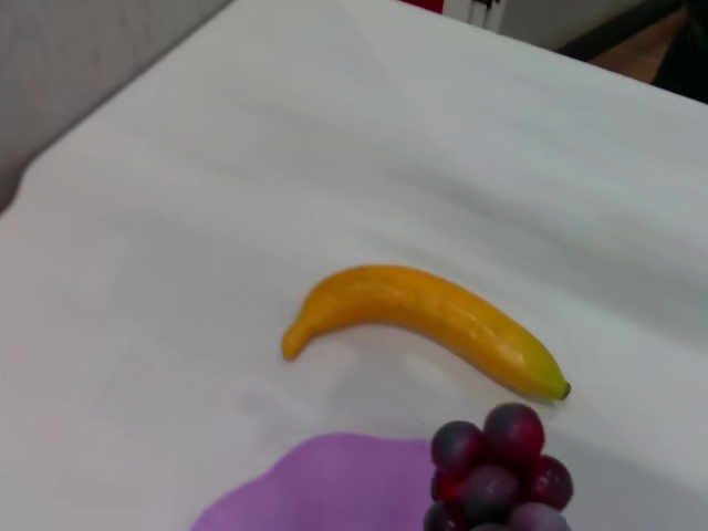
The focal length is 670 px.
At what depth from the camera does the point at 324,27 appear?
2.259 feet

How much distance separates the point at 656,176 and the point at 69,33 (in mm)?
508

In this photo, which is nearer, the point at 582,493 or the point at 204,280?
the point at 582,493

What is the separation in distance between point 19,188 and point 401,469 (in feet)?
1.283

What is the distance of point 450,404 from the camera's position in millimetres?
443

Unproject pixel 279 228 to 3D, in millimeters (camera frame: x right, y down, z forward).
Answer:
(-53, -32, 532)

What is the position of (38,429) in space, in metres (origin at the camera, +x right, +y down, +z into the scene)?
(-0.194, 0.102, 0.429)

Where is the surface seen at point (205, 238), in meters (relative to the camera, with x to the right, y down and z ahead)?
(-0.110, -0.023, 0.525)

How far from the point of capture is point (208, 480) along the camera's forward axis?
0.411 meters

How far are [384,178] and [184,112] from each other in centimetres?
19.6

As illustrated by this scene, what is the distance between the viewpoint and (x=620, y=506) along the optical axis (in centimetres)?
40.6

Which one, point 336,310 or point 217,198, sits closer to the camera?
point 336,310

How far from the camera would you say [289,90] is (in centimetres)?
63.0

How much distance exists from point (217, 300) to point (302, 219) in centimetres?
9.8

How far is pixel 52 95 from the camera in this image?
584 mm

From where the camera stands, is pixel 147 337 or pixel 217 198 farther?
pixel 217 198

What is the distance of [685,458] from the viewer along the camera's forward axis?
1.392 ft

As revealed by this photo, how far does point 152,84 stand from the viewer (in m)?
0.633

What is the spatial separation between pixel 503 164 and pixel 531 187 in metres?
0.033

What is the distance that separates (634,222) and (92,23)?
48.5 centimetres

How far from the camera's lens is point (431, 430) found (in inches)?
16.99
